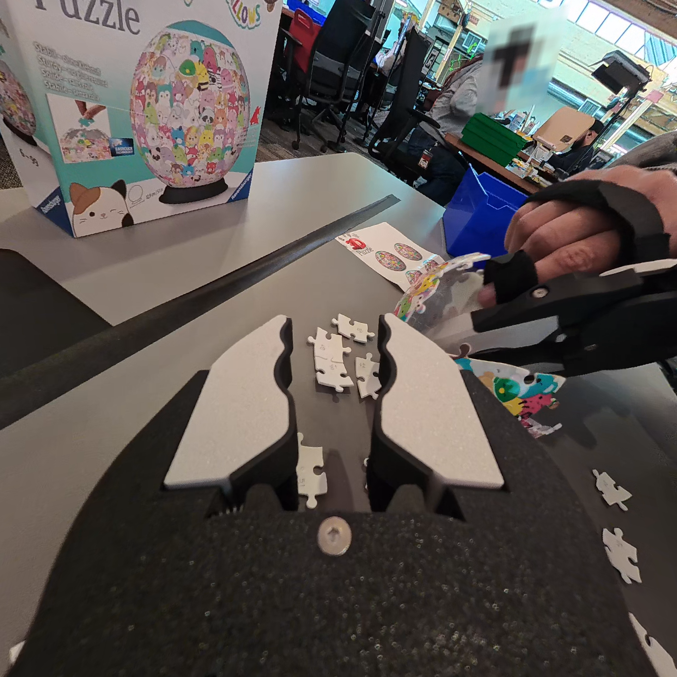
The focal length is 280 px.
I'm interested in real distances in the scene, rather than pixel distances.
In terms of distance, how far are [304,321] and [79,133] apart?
0.19 meters

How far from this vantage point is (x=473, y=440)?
70mm

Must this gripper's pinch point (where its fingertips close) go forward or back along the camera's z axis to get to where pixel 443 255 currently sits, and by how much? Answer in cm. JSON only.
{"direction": "forward", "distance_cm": 33.2}

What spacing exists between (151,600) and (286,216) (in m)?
0.38

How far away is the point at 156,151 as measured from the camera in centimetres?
22.4

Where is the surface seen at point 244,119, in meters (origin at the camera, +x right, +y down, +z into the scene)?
(-0.091, -0.212, 0.276)

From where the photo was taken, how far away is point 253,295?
0.25 meters

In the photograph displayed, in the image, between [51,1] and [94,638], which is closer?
[94,638]

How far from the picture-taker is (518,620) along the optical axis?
40mm

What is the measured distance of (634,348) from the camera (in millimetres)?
159

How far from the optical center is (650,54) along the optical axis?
14.687 feet

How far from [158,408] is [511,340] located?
209 mm

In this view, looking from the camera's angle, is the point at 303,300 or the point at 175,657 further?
the point at 303,300

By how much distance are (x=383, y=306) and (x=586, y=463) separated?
24.7 centimetres

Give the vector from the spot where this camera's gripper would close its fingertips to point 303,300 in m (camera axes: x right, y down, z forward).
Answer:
(-0.032, -0.026, 0.125)

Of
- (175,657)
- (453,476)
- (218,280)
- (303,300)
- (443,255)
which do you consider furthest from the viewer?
(443,255)

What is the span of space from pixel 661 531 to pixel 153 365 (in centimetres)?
43.5

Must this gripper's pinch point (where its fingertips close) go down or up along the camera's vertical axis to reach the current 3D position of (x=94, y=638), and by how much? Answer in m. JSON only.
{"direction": "down", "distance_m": 0.051}

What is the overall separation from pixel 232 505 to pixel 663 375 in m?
0.74

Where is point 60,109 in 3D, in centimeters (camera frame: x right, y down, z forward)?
(-16.1, -13.2, 16.4)

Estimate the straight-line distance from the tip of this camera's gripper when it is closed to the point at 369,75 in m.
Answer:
4.74

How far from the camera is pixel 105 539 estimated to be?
5.2 cm

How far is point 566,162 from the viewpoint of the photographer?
2240mm

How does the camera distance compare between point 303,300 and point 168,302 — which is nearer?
point 168,302

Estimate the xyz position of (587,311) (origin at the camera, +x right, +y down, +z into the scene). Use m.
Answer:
(0.126, -0.014, 0.144)

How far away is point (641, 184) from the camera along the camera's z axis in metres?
0.16

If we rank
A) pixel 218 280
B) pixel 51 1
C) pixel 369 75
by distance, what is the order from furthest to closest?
pixel 369 75, pixel 218 280, pixel 51 1
